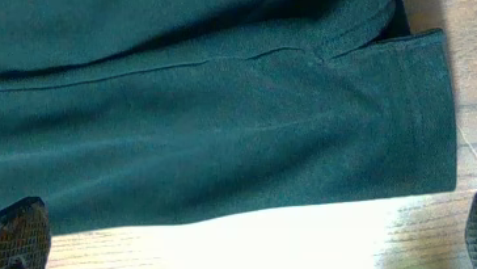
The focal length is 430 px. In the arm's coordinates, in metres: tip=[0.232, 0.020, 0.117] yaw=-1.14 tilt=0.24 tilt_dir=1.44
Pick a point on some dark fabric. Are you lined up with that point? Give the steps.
Dark fabric: pixel (122, 57)
Going straight down, the gripper lands at: (307, 70)
Gap right in the image ≈ -0.103 m
Gap up in the image ≈ 0.000 m
Image right, in the arm's axes = (cos(yaw), sin(yaw)) = (cos(-1.14), sin(-1.14)) = (0.418, -0.909)
Image up, in the arm's axes = (-sin(yaw), cos(yaw)) = (0.909, 0.418)
Move = gap right × image right + gap up × image up = -0.103 × (0.418, -0.909) + 0.000 × (0.909, 0.418) = (-0.043, 0.094) m
New position = tip + move = (0.232, 0.020) + (-0.043, 0.094) = (0.189, 0.114) m
Distance to move = √((-0.043)² + 0.094²) = 0.103 m
Lined up (within 0.02 m)? 0.103 ≥ 0.02, so no
